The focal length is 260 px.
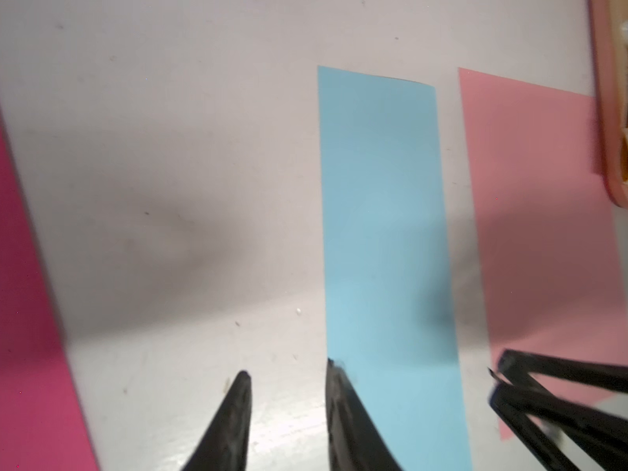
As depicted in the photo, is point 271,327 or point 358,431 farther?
point 271,327

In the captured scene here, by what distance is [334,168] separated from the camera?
189mm

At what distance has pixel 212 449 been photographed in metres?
0.060

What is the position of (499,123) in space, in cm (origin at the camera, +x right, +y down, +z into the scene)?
(17.1, -9.9, 26.4)

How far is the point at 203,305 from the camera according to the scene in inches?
5.79

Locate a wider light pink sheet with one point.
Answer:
(537, 203)

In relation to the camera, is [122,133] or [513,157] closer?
[122,133]

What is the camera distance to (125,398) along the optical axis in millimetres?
128

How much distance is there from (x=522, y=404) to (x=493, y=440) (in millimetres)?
115

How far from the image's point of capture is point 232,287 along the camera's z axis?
15.4 cm

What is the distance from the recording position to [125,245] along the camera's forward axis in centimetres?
13.4

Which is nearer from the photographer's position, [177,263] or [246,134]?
[177,263]

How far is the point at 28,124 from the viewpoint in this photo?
4.72 inches

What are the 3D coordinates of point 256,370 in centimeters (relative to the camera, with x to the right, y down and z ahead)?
(-3.5, 7.5, 15.6)

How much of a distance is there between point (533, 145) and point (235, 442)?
0.344 m

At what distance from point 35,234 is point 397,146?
233 millimetres

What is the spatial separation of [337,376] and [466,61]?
286 millimetres

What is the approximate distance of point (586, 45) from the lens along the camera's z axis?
1.108 feet
